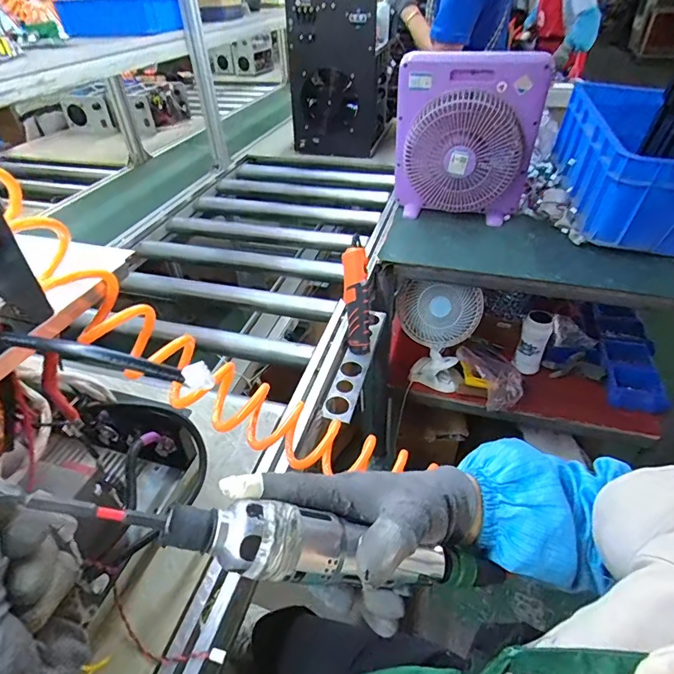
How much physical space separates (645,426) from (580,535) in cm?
92.5

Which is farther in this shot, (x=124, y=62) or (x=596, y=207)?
(x=124, y=62)

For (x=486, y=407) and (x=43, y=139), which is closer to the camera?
(x=486, y=407)

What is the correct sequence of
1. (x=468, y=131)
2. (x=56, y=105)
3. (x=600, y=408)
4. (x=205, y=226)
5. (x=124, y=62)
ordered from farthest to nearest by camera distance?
(x=56, y=105) > (x=205, y=226) > (x=600, y=408) > (x=124, y=62) > (x=468, y=131)

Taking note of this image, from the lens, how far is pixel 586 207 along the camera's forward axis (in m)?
0.96

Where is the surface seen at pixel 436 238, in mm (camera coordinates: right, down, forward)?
(240, -239, 1049)

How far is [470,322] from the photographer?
1.11 meters

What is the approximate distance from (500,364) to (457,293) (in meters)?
0.27

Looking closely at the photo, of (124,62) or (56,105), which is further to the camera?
(56,105)

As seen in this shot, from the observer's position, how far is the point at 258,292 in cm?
94.8

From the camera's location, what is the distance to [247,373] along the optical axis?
3.500 feet

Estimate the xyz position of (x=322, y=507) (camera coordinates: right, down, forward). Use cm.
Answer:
(-0.9, 10.9, 27.6)

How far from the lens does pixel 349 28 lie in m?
1.28

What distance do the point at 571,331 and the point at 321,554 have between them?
1.22 metres

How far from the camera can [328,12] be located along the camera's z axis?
127.9 cm

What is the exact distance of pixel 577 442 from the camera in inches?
48.81

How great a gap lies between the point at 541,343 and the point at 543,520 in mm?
939

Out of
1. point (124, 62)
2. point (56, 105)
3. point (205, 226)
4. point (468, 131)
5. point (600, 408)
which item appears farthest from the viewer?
point (56, 105)

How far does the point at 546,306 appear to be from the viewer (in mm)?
1334

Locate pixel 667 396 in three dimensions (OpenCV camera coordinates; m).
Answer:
(0.800, 0.145, 1.050)

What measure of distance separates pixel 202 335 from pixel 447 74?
73.6cm

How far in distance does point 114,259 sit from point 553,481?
1.382ft

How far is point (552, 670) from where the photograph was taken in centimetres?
23.3
